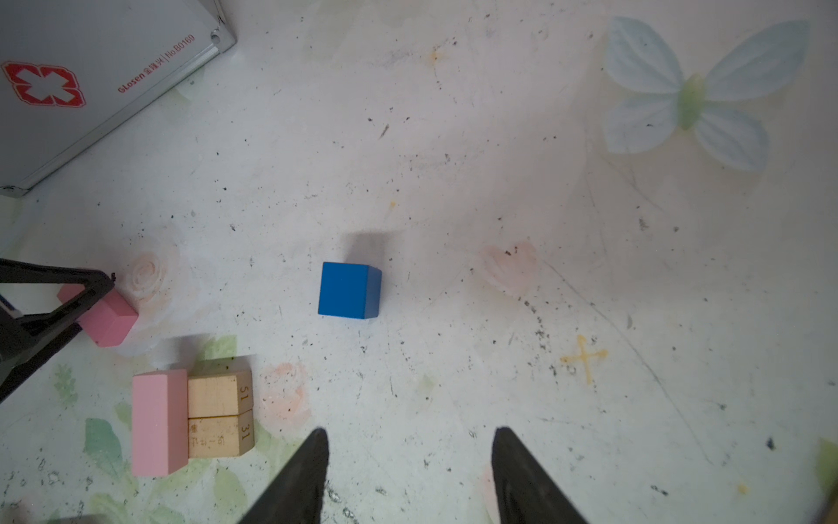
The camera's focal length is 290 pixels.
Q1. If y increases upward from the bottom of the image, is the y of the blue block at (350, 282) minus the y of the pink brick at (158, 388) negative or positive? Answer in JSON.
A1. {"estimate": "positive"}

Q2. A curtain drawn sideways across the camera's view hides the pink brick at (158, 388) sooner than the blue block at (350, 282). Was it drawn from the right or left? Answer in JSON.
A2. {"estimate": "left"}

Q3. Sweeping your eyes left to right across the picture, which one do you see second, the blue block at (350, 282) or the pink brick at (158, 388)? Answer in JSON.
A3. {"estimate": "the blue block"}

